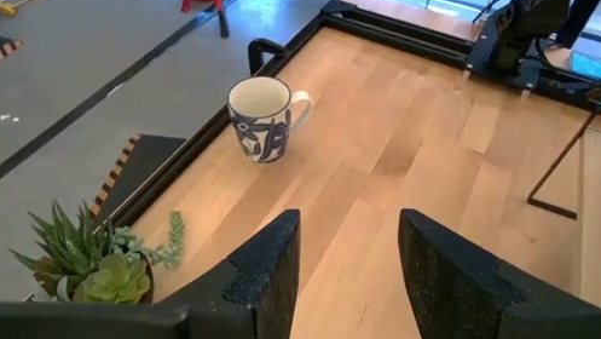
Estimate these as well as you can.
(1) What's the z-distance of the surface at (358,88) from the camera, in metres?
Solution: 0.703 metres.
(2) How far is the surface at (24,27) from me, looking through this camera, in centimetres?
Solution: 237.7 centimetres.
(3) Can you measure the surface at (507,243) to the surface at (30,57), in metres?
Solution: 2.556 metres.
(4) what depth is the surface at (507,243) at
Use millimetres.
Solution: 513 millimetres.
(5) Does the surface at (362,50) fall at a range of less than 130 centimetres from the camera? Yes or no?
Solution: Yes.
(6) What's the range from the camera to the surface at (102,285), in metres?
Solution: 0.400 metres.
